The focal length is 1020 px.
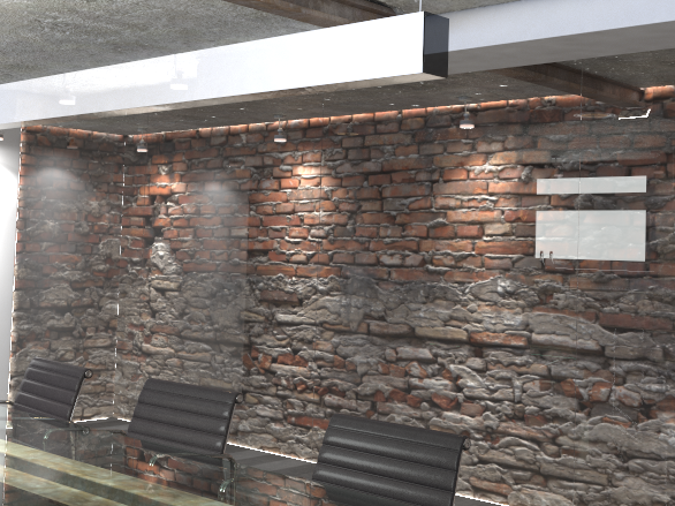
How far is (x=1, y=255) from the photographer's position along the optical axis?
7133mm

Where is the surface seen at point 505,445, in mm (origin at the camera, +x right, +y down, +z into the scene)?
(715, 819, 4399)

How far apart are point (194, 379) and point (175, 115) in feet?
5.05

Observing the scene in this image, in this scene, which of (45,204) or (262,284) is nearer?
(262,284)

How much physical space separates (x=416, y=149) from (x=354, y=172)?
1.31ft

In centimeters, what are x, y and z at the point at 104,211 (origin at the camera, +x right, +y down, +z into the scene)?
(-147, -26, 648)

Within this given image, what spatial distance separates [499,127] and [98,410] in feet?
11.0

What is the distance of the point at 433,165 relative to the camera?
469 centimetres

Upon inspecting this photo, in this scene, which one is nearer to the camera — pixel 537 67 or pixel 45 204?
pixel 537 67

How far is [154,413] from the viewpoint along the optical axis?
3556 mm

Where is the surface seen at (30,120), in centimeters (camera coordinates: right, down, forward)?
(-82, -36, 273)

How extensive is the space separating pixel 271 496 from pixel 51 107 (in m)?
1.14

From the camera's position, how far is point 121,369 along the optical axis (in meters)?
6.30

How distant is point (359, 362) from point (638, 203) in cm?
163

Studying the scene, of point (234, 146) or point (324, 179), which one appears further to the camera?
point (234, 146)

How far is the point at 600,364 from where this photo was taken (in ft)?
13.4

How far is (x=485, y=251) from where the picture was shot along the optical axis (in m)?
4.48

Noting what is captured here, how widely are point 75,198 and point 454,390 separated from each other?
323 cm

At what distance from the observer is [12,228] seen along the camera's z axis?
718 cm

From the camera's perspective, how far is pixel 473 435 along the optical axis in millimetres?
4513

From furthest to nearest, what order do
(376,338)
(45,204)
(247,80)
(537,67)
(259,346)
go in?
(45,204) → (259,346) → (376,338) → (537,67) → (247,80)

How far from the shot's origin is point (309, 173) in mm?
5240

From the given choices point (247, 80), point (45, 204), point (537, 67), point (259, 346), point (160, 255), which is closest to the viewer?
point (247, 80)
